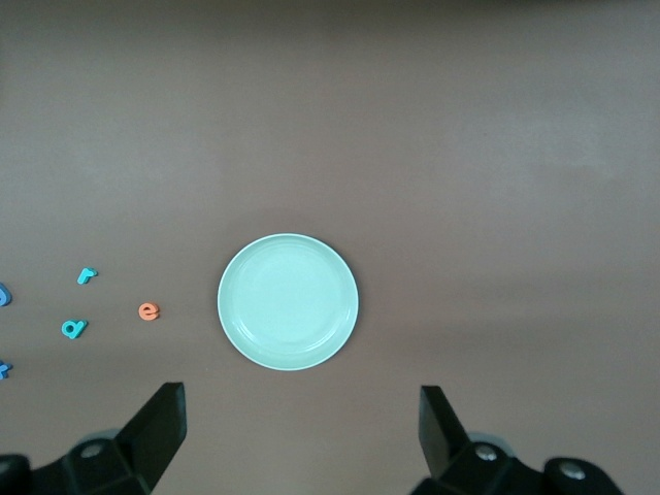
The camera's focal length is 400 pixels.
Question: How much distance separates the camera from the blue plate located at (287,293)? (in centimetres) Leave out the unit.
Answer: 58.3

Question: the blue plate located at (287,293), width
(in centimetres) Leave out the unit.
Answer: 19.7

